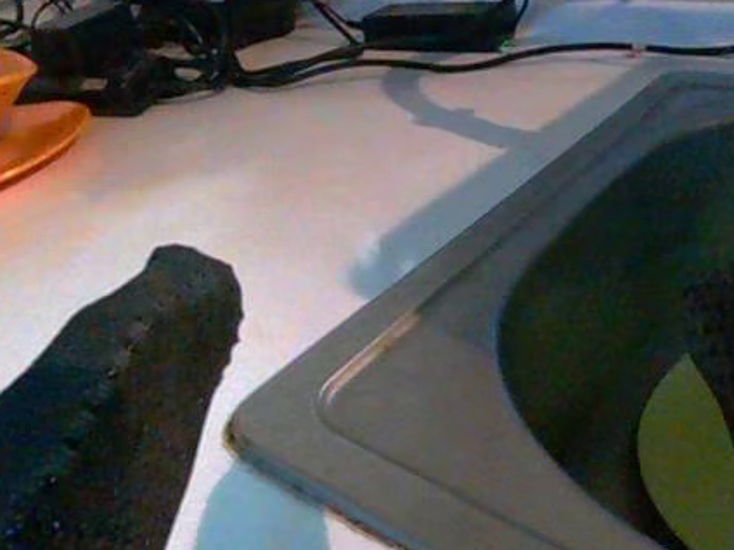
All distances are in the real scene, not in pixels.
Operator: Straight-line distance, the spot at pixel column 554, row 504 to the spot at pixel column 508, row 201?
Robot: approx. 0.180 metres
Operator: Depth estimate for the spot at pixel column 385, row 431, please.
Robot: approx. 0.218 metres
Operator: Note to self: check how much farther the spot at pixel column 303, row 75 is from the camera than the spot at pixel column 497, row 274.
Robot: approx. 0.284 metres
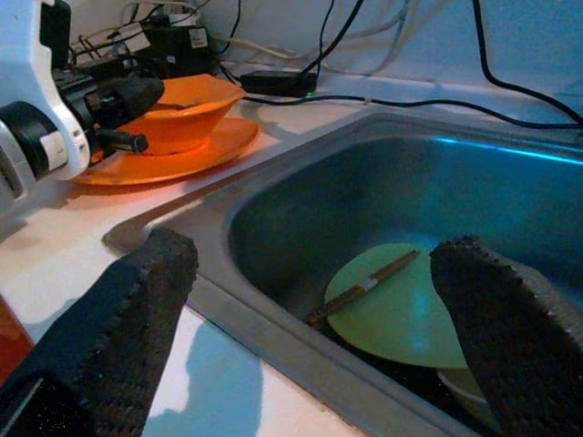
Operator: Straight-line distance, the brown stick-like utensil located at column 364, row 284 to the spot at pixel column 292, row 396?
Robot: approx. 0.282 metres
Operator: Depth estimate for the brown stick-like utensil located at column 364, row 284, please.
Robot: approx. 0.431 metres
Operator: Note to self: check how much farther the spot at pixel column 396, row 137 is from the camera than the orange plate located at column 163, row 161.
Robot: approx. 0.087 metres
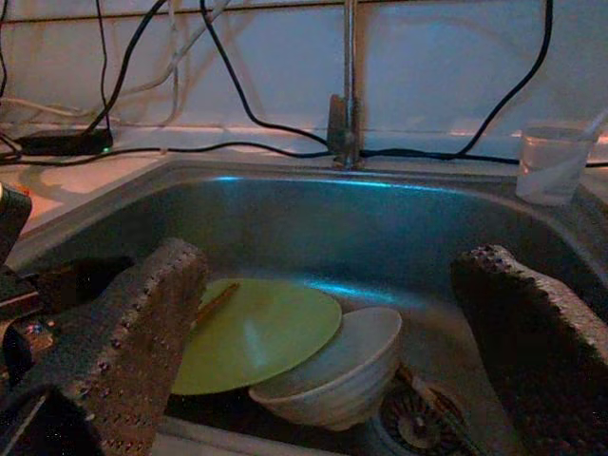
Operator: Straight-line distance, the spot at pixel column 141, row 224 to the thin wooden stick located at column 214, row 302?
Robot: approx. 0.136 metres
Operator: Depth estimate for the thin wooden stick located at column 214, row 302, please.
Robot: approx. 0.502 metres
